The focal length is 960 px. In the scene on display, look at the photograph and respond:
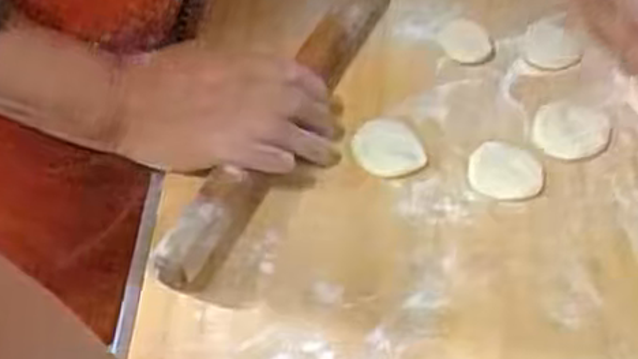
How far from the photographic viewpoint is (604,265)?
56.9 cm

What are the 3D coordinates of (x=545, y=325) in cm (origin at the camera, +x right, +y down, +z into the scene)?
(12.9, 8.3, 53.8)

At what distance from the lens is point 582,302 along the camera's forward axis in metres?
0.551

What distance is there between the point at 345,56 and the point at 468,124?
0.097 metres

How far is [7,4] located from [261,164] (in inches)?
6.43

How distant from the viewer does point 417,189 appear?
59.2cm

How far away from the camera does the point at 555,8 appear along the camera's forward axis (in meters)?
0.715

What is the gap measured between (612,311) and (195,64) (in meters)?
0.291

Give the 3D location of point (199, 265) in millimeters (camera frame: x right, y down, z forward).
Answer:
(-66, 48, 529)

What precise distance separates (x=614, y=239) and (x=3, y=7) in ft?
1.242

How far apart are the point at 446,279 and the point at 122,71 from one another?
0.759 ft

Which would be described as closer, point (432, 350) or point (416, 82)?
point (432, 350)

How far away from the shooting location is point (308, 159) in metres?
0.587

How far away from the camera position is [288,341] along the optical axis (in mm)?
516

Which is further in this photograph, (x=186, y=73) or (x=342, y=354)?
(x=186, y=73)

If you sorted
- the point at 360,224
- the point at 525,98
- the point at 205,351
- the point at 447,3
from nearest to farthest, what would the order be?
the point at 205,351 < the point at 360,224 < the point at 525,98 < the point at 447,3

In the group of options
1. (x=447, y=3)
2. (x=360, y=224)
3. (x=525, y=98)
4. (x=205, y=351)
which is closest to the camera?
(x=205, y=351)

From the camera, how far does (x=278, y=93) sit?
576 millimetres

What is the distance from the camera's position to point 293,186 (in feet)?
1.918

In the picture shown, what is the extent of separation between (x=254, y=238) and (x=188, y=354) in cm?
9.1

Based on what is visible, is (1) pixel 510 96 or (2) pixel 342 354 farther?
(1) pixel 510 96

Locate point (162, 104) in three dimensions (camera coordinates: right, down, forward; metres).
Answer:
(-0.094, -0.045, 0.579)

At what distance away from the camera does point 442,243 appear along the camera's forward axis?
565 millimetres
